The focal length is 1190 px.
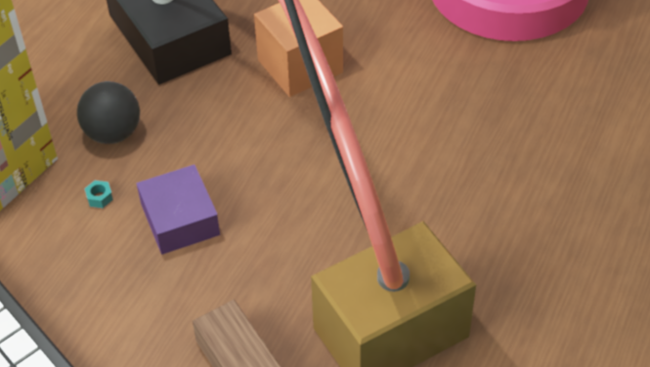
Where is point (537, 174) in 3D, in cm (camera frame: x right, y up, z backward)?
(14.0, 0.6, -79.0)

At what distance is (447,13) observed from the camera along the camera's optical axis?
0.879 m

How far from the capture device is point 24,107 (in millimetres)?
751

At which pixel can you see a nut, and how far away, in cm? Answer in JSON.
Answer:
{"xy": [98, 188], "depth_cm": 78.4}

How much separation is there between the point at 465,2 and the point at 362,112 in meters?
0.113

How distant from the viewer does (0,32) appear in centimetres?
70.0

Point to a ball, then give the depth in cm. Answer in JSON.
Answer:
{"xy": [108, 112], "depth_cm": 78.3}

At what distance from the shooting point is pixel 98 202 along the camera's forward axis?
0.774 metres

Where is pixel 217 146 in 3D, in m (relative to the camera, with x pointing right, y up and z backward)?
(-0.073, 0.025, -0.811)

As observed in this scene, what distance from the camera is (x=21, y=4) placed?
0.908m

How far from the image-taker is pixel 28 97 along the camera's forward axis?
749 mm

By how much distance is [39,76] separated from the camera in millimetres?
858

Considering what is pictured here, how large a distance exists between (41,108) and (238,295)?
0.587 ft

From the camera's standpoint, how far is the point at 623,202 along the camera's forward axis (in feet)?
2.539

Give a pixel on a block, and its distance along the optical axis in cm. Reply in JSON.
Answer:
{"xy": [284, 47], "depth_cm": 80.8}
